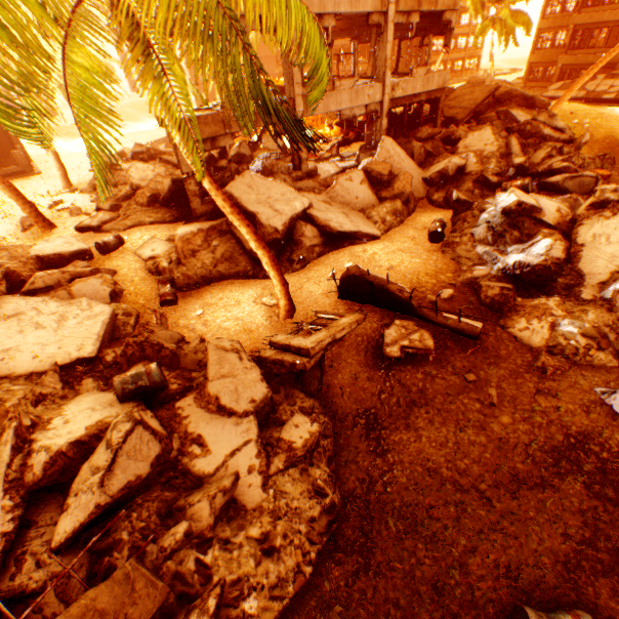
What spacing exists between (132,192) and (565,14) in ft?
155

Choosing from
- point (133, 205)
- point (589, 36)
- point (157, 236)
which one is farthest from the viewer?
point (589, 36)

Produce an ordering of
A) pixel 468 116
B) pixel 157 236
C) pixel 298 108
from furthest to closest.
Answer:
pixel 468 116, pixel 157 236, pixel 298 108

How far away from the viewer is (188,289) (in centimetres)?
1081

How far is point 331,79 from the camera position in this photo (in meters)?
13.0

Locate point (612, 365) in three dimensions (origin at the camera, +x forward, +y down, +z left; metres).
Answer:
(6.83, 1.17, -6.34)

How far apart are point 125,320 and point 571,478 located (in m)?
10.5

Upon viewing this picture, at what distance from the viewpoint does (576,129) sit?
2087cm

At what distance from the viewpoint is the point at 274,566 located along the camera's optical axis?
4726mm

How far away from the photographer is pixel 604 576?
4472 mm

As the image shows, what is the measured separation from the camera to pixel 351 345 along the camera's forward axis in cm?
800

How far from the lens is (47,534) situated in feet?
14.4

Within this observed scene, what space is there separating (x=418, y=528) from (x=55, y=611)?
4937 mm

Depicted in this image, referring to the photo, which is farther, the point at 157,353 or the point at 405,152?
the point at 405,152

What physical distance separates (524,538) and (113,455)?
6.12 meters

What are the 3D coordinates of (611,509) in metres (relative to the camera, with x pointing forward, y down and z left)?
(4.99, 3.07, -4.63)

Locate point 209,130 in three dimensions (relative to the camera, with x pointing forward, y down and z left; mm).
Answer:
(10812, -5874, 3277)

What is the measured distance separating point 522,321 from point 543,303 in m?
0.68

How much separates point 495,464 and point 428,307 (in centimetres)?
356

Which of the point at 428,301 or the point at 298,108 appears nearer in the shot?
the point at 428,301

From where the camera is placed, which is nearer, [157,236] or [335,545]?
[335,545]

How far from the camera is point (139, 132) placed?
184 feet

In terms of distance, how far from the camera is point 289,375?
7048 millimetres
